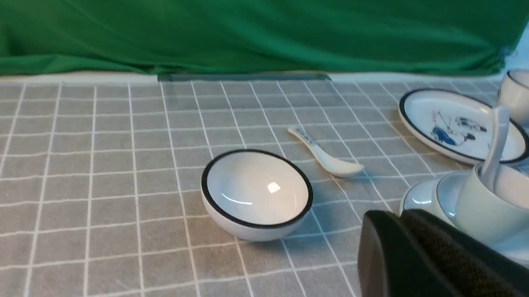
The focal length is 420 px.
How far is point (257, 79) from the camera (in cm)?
70.3
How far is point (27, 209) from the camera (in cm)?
42.9
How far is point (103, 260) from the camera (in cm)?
39.2
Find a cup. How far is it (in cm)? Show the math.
Location: (513, 93)
Edges: (512, 69), (512, 119)
Size in the image = 119 - 69 = 50 px
Real size ≈ 8.3 cm
Distance = focal length × real size / size in the image = 420 × 8.3 / 50 = 69.7 cm
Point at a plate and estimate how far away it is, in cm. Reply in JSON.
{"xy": [445, 117], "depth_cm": 67.3}
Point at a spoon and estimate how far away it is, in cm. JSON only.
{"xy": [341, 168], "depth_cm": 52.1}
